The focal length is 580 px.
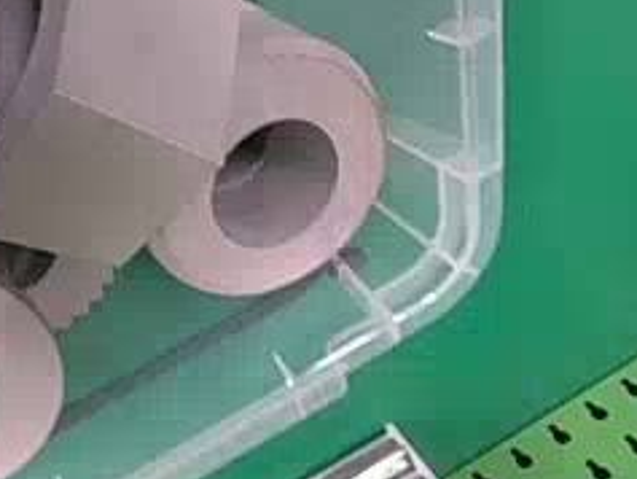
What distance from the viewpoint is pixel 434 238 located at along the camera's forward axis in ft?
0.759

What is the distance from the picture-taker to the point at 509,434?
0.660m

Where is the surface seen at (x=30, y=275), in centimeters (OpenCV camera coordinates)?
(-12.2, 1.5, 23.1)

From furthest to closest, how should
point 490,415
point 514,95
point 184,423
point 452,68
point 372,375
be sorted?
point 490,415 > point 372,375 > point 514,95 > point 184,423 > point 452,68

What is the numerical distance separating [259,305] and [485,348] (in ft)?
1.129

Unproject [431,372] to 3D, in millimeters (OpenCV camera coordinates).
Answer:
(97, 117, 521)

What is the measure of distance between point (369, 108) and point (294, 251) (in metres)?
0.059

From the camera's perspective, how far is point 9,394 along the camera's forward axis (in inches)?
7.23

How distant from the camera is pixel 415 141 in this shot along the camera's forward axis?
214 mm

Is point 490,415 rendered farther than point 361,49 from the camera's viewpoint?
Yes

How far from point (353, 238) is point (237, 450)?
10.2 cm

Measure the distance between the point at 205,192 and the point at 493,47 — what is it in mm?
96

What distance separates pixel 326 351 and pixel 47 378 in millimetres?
102

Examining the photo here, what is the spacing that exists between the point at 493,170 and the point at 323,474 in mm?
379

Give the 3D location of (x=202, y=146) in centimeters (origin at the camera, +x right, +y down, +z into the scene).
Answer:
(-3.2, -2.5, 15.7)

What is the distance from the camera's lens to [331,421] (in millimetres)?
488

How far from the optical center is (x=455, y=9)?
0.167m

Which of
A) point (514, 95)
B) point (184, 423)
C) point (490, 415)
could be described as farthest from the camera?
point (490, 415)

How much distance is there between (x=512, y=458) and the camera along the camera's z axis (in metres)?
0.645

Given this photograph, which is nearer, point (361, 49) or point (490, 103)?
point (490, 103)

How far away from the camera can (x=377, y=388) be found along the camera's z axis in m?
0.496

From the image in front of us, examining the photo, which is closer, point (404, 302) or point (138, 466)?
point (138, 466)

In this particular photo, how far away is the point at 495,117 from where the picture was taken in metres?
0.191
